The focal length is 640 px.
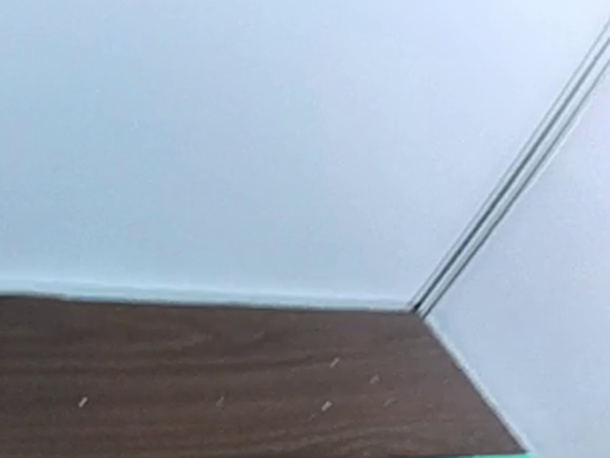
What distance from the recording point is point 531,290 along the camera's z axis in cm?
93.3

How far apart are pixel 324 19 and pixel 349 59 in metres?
0.06

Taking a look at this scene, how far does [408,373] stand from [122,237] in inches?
16.51

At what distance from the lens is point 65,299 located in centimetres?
59.9

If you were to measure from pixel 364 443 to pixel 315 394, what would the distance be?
0.08 m

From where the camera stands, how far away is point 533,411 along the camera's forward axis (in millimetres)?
899

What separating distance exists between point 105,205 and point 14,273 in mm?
114

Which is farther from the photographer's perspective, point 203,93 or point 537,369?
point 537,369

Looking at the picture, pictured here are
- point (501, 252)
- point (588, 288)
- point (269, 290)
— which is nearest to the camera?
point (269, 290)

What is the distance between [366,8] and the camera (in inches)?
24.61

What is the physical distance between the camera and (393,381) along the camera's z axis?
799 millimetres

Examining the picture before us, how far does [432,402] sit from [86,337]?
459mm

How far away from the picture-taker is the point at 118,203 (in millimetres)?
610

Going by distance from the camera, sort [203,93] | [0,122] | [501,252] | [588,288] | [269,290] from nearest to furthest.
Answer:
1. [0,122]
2. [203,93]
3. [269,290]
4. [588,288]
5. [501,252]

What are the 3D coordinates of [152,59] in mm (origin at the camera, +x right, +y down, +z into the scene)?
(-131, -151, 537)

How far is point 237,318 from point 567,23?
597 millimetres

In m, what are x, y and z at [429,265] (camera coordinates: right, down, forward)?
(0.197, 0.057, 1.002)

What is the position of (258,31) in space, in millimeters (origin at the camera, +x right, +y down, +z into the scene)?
(-41, -185, 578)

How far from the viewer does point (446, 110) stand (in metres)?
0.79

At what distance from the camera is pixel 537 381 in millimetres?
904

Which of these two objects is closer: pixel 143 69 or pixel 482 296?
pixel 143 69

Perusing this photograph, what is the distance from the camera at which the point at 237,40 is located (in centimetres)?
57.2

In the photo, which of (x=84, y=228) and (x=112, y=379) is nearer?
(x=112, y=379)
